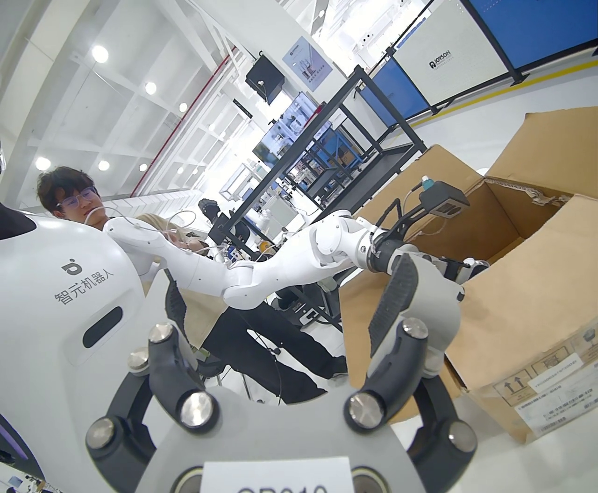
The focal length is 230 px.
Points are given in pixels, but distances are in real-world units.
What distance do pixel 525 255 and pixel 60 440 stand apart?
54.2 cm

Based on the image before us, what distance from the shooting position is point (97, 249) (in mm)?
306

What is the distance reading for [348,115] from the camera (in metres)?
1.072

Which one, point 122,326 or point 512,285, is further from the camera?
point 122,326

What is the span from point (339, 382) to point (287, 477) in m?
1.347

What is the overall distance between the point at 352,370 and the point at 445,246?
1.057 feet

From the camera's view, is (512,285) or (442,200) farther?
(442,200)

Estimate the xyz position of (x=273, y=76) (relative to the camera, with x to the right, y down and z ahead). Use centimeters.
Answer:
(-32.6, -245.8, 318.8)

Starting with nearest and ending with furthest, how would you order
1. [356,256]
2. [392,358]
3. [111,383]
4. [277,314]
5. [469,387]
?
[392,358]
[469,387]
[111,383]
[356,256]
[277,314]

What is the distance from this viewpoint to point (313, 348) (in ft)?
3.654

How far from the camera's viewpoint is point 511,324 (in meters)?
0.214

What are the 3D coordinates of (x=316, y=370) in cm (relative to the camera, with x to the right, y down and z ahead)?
(10.8, 63.3, 113.5)

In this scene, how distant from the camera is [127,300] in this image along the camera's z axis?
1.023 ft

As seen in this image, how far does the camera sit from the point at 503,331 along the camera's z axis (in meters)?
0.217

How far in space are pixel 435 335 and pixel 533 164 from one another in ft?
1.319

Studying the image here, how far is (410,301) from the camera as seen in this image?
0.078m

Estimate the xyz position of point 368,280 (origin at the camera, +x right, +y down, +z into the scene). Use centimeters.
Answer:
(14.6, 7.3, 45.1)

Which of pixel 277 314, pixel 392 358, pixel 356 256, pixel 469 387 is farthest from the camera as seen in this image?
pixel 277 314

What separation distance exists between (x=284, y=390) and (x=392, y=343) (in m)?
1.038

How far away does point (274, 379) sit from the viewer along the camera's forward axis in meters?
0.921

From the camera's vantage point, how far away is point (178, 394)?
6.1cm

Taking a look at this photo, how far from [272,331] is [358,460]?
1037 mm

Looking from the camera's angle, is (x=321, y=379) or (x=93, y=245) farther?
(x=321, y=379)
